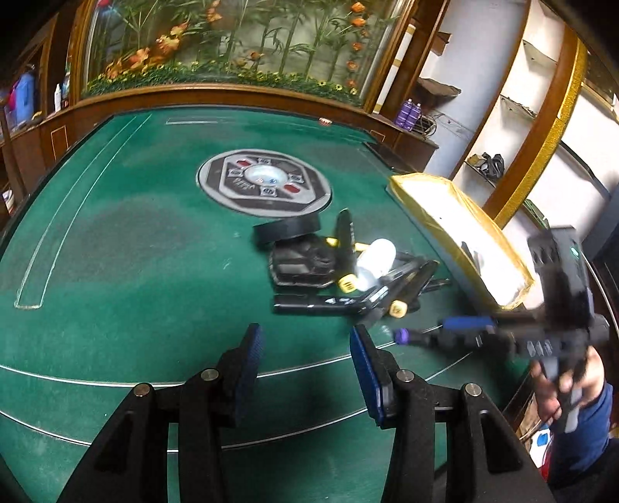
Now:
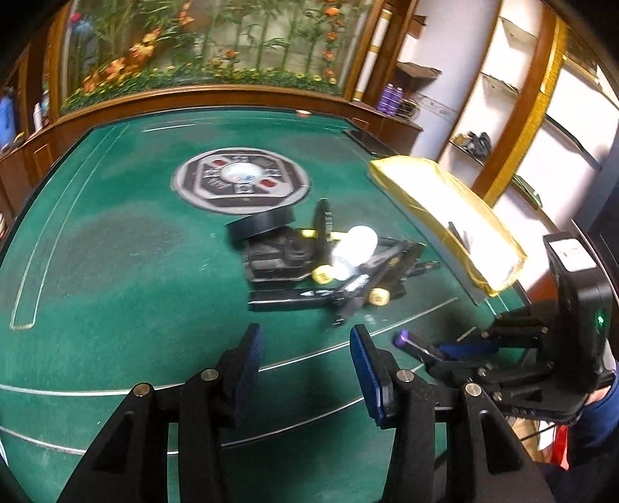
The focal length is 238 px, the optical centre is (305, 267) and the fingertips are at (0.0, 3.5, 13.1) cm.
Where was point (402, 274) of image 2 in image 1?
[418, 289]
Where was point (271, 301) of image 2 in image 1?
[295, 305]
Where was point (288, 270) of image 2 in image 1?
[312, 277]
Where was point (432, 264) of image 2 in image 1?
[444, 281]
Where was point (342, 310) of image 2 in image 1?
[364, 319]
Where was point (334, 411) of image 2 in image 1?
[344, 418]
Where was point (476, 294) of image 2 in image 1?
[485, 313]
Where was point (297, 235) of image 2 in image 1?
[322, 243]
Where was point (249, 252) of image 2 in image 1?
[274, 255]
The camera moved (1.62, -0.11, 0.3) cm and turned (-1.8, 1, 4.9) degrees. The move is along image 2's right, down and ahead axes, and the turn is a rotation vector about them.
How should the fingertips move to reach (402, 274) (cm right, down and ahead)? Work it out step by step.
Match in image 1: (418, 289)
Lens distortion: too large to triangulate
Depth ≈ 21.2 cm
Right of the camera ≈ 9.2 cm
Down from the camera ≈ 0.7 cm
Offset = (right, down, depth) − fingertips = (9.2, 0.7, 21.2) − (0.0, 3.5, 13.1) = (9.2, -2.8, 8.1) cm
Between the fingers? no
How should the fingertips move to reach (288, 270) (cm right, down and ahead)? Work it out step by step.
Match in image 1: (312, 277)
Lens distortion: small
Corrected for the turn = (312, 277) rotated by (1.8, -1, -4.9) degrees = (308, 269)
Disparity in x = 308 − 288 = 20 px
Pixels from centre = 308 − 305 = 3 px
Depth = (focal length × move right − pixels from centre × move ahead) / disparity = (238 × 1.62 − 3 × 0.3) / 20 = (385.56 − 0.9) / 20 = 384.66 / 20 = 19.2 cm
Right of the camera = (x − centre x) × depth / focal length = (288 − 305) × 19.2 / 238 = -1.4 cm
Down from the camera = (y − centre y) × depth / focal length = (270 − 267) × 19.2 / 238 = 0.2 cm
Offset = (right, down, depth) − fingertips = (-1.4, 0.2, 19.2) − (0.0, 3.5, 13.1) = (-1.4, -3.3, 6.1) cm
Between the fingers? no
